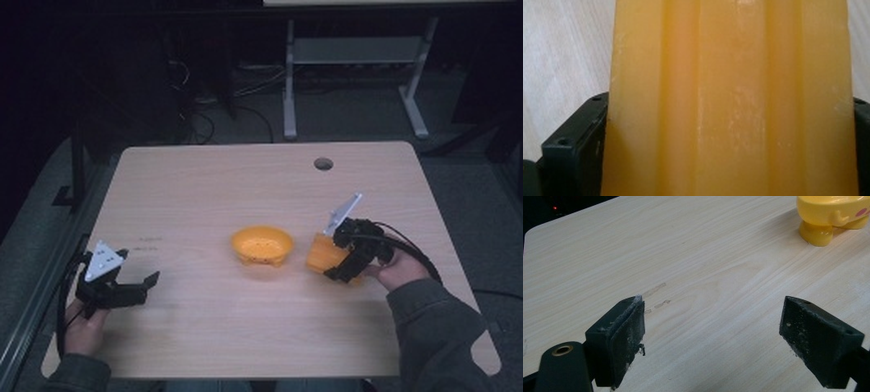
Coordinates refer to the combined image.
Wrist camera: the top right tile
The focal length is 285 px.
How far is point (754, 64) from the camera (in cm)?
7.7
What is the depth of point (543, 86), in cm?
15.8
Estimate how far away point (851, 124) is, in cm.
7.6
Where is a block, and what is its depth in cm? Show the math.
Position in the image: (732, 106)
Edges: (609, 103), (853, 103)
Size in pixels = 853 - 609 = 244 px
Real size: about 6.6 cm
Distance from the camera = focal length * real size / size in pixels = 285 * 6.6 / 244 = 7.7 cm
